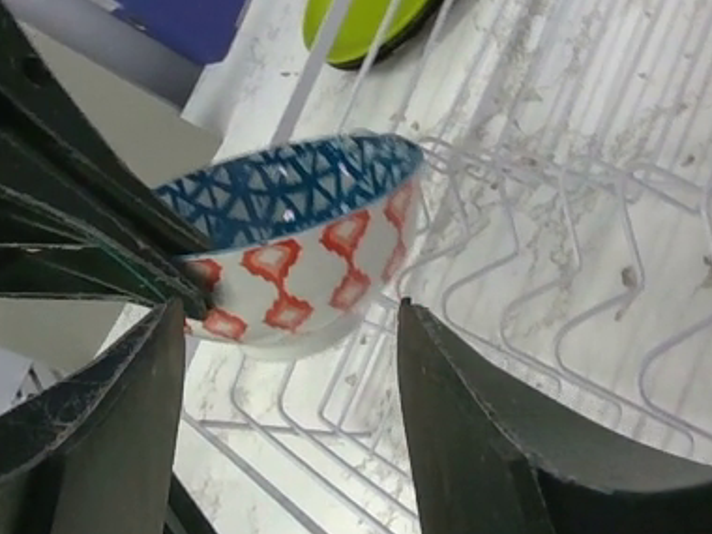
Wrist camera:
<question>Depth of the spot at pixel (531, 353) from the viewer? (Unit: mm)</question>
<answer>374 mm.</answer>
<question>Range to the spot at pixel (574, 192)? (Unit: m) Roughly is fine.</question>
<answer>0.39 m.</answer>
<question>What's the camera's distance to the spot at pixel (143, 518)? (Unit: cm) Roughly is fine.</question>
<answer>11 cm.</answer>
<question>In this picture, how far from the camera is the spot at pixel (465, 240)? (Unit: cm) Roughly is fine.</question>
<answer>42 cm.</answer>
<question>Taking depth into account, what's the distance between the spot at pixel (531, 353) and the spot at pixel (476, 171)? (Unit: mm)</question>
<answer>120 mm.</answer>
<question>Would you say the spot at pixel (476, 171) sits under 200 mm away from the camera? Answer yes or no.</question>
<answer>No.</answer>
